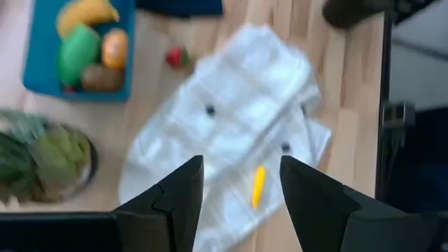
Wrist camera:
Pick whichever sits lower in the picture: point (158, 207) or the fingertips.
Point (158, 207) is lower in the picture.
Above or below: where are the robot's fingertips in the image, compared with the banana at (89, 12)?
In the image, the robot's fingertips are below the banana at (89, 12).
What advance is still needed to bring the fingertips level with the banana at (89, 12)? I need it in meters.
0.296 m more.
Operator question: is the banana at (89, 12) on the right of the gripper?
No
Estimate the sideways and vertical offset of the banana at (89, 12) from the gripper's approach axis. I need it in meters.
Move the gripper 0.225 m left and 0.105 m up.
